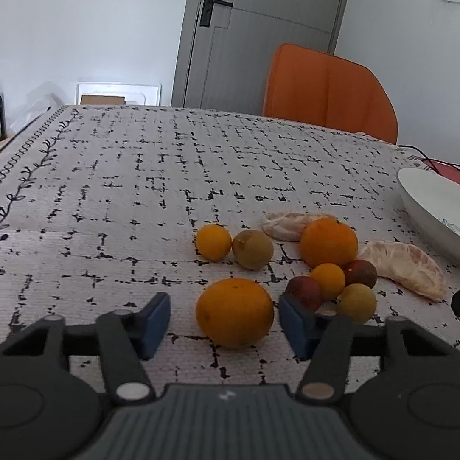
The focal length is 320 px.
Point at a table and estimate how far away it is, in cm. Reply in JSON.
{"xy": [127, 194], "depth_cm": 25.3}
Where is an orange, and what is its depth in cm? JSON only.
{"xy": [234, 311], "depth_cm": 14.3}
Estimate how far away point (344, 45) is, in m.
1.481
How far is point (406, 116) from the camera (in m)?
1.115
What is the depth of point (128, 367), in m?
0.068
